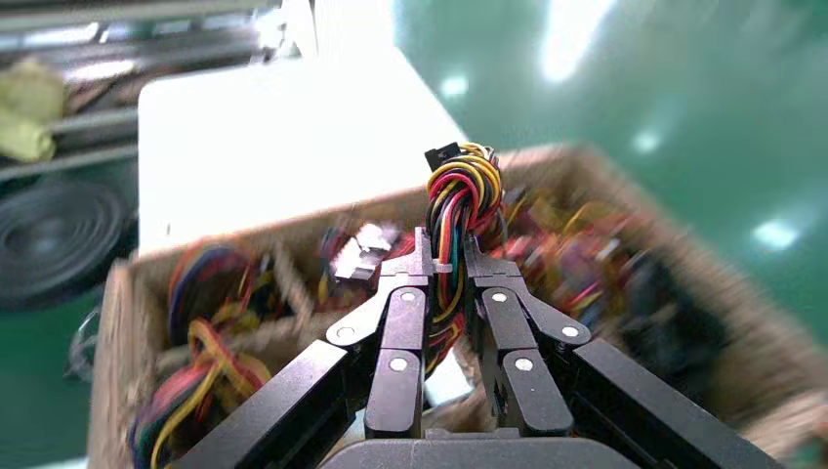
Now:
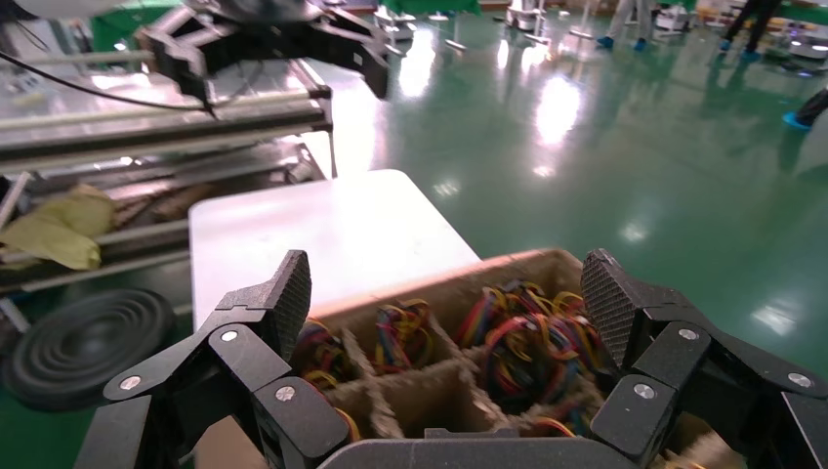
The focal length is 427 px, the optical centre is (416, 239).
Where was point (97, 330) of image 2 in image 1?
[45, 229]
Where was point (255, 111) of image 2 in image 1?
out of view
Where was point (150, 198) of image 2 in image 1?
[112, 79]
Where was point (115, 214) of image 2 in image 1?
[70, 96]
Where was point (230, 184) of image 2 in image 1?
[203, 65]
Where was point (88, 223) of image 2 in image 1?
[36, 106]
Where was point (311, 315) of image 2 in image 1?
[233, 232]
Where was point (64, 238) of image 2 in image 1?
[9, 124]
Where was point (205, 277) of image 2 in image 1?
[153, 172]
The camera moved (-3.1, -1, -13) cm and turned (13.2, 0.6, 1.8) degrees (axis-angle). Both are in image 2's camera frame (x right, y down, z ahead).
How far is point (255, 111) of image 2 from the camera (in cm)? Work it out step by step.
Same point in image 1: out of view, so can't triangulate
Depth by eye: about 125.7 cm
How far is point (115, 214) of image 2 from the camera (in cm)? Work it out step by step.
Same point in image 1: (70, 96)
Lens distortion: small
Corrected for the turn = (70, 96) rotated by (-13.2, -0.6, -1.8) degrees = (76, 209)
Disparity in x = 76 - 115 = -39 px
Pixels from centre = 76 - 416 = -340 px
Depth = (focal length * move right - pixels from centre * move ahead) / disparity = (427 * (-3.1) - (-340) * (-13)) / (-39) = (-1323.7 - 4420) / (-39) = -5743.7 / (-39) = 147.3 cm
